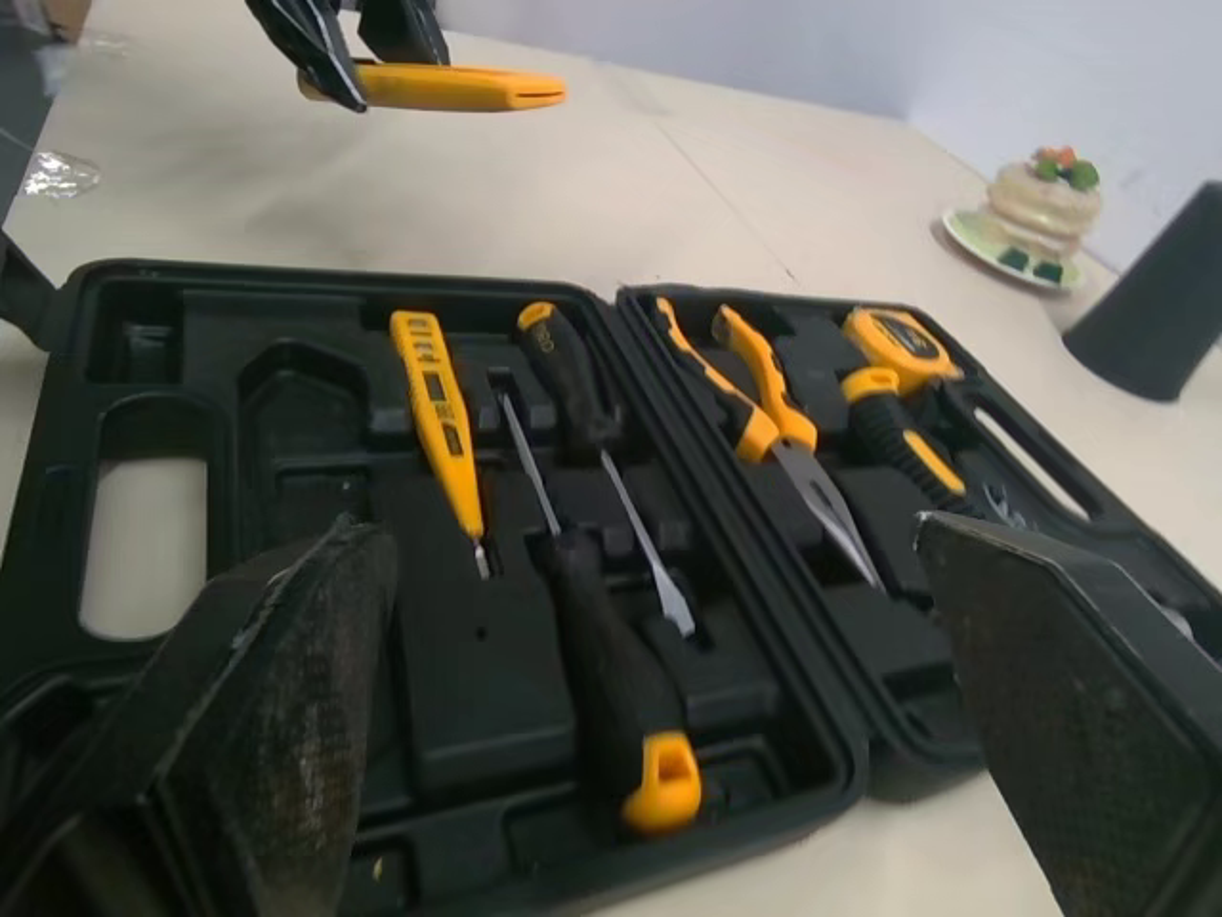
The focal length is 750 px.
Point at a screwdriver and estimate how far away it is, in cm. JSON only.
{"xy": [434, 392], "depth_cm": 25.0}
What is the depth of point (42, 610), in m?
0.156
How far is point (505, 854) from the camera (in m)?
0.156
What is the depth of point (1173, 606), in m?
0.273
